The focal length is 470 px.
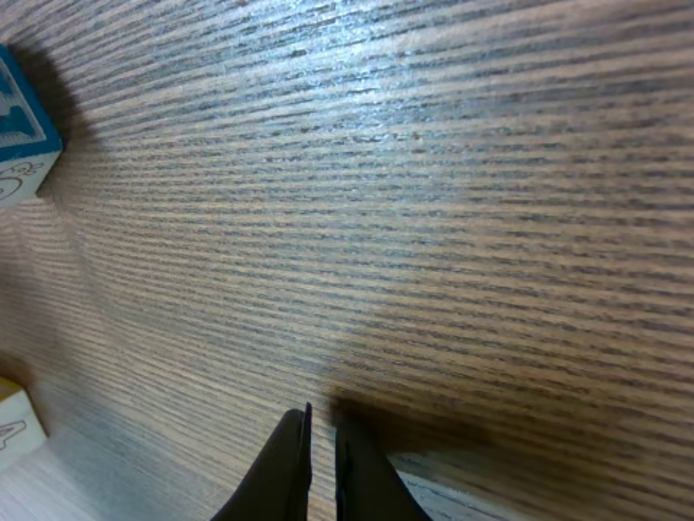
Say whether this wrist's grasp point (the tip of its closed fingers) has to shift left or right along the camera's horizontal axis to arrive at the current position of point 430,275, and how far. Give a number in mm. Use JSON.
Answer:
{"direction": "right", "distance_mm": 17}

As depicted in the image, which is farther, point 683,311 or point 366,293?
point 366,293

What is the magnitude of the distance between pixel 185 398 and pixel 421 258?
0.088 meters

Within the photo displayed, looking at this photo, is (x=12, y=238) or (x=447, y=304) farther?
(x=12, y=238)

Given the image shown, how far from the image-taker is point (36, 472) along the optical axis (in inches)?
9.79

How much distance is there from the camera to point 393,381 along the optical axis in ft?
0.281

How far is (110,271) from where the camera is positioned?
0.407ft

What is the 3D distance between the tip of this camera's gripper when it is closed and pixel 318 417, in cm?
0.6

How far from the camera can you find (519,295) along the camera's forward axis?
0.067 meters

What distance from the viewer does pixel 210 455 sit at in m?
0.134

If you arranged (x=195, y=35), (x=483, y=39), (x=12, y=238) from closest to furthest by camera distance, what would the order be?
(x=483, y=39) → (x=195, y=35) → (x=12, y=238)

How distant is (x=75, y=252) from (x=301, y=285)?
0.266 ft

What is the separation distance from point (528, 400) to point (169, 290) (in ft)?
0.270

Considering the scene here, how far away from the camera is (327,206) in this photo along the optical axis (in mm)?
78

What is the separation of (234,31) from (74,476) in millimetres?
225

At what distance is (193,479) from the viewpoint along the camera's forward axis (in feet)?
0.480

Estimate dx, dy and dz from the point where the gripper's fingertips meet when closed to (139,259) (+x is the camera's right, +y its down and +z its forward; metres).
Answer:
(-0.047, -0.035, 0.019)

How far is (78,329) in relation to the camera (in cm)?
14.9

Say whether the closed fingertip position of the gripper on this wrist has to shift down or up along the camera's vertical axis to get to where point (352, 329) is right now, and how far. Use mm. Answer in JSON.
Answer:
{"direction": "up", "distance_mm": 22}

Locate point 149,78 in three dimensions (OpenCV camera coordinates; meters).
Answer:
(-0.038, -0.035, 0.089)

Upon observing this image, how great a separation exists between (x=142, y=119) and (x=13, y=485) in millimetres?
319

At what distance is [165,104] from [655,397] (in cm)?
9.3

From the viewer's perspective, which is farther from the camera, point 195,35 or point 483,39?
point 195,35

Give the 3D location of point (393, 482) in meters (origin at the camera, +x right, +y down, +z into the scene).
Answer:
(0.006, 0.031, 0.065)

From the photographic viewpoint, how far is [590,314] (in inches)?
2.48

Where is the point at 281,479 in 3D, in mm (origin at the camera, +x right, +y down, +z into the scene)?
(-9, 31, 65)

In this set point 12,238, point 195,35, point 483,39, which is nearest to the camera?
point 483,39
